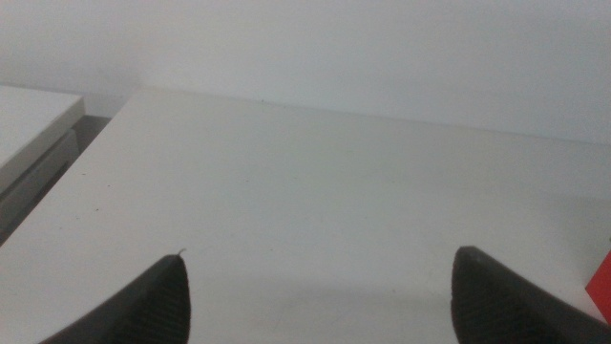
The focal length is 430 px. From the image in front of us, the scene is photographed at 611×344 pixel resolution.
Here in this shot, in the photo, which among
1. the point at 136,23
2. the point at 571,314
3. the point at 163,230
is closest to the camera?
the point at 571,314

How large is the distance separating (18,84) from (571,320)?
0.72 m

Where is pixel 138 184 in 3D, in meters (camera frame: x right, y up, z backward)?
(-0.163, -0.013, -0.427)

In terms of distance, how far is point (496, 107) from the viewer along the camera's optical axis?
25.98 inches

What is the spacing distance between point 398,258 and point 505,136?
1.261ft

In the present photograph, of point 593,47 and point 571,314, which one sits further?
point 593,47

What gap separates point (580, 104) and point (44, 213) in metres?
0.72

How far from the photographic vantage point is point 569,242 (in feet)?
1.49

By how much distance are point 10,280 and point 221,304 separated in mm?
152

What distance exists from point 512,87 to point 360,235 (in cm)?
39.5

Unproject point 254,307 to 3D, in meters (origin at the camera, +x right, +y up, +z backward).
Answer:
(-0.037, -0.099, -0.318)

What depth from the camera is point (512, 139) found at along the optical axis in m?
0.67

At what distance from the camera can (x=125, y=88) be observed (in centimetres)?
62.3

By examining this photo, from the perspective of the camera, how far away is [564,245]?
0.45m

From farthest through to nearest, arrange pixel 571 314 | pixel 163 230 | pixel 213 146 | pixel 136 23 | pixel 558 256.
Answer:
pixel 136 23, pixel 213 146, pixel 558 256, pixel 163 230, pixel 571 314

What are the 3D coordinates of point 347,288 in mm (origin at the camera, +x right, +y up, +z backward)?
(34, -93, -347)

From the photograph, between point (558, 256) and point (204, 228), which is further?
point (558, 256)

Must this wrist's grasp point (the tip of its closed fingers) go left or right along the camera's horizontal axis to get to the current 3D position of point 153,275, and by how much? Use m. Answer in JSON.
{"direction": "left", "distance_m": 0.039}

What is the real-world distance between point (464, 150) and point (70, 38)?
55.9 cm

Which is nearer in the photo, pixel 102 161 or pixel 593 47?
pixel 102 161

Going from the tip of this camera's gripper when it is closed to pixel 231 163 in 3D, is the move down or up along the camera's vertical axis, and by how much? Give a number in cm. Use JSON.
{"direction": "up", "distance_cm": 4.0}

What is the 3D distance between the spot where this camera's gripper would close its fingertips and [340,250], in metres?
0.27

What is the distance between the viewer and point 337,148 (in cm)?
55.3

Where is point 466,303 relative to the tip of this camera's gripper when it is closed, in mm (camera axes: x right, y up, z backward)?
(37, -2, 10)

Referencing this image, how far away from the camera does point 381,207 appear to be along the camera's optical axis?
453 mm

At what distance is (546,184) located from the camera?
558 mm

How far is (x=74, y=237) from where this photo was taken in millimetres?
356
